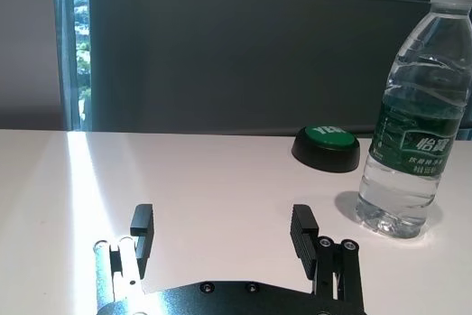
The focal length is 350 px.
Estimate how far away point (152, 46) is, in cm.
93.9
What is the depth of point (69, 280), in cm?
25.6
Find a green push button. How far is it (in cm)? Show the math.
Location: (327, 147)
Edge pixels: (291, 149), (359, 149)
Size in pixels = 359 − 291 = 68 px
Real size ≈ 8.4 cm
Distance from the camera = focal length × real size / size in pixels = 350 × 8.4 / 68 = 43.2 cm
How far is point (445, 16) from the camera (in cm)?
27.4
